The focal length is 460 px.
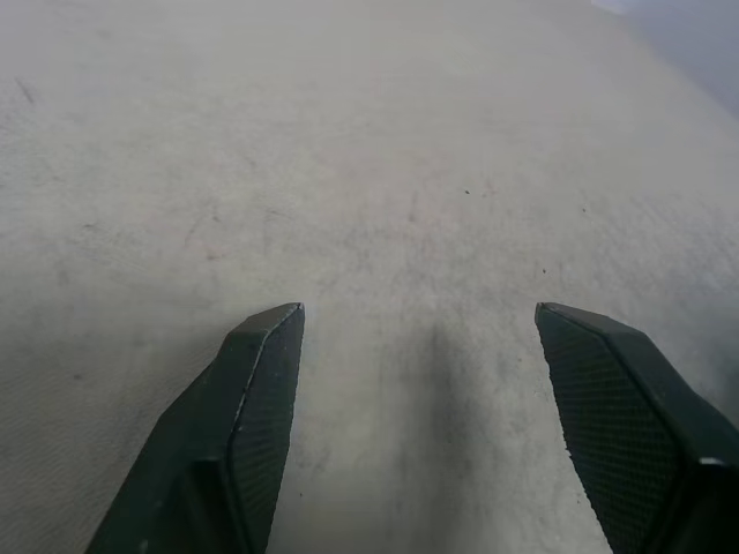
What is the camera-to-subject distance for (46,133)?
115 mm

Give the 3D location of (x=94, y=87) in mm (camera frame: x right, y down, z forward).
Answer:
(-79, -56, 130)

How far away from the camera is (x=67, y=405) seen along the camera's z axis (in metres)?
0.080

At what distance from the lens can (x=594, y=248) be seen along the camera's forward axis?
174 mm

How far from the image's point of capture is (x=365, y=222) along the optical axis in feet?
0.445

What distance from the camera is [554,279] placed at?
15.3 centimetres

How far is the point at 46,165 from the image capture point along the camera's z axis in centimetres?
10.9

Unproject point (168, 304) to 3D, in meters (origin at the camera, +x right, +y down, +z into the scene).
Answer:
(-0.043, 0.005, 0.098)

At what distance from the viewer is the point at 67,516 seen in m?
0.070

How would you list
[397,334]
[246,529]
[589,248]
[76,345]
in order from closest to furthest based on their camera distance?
[246,529]
[76,345]
[397,334]
[589,248]

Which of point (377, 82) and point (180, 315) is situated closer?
point (180, 315)

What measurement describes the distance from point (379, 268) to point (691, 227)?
0.181 meters

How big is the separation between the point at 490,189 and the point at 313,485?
12.8 cm

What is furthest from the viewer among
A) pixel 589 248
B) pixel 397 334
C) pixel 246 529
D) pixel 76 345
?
pixel 589 248

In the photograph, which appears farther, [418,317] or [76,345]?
[418,317]

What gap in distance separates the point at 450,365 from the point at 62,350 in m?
0.084

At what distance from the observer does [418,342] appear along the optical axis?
0.377 feet

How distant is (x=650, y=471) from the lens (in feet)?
0.201

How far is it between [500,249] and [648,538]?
102 mm

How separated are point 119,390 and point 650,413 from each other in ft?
0.288

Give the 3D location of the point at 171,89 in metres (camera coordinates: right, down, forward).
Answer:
(-0.061, -0.059, 0.140)

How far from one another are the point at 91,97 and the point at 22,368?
3.27 inches
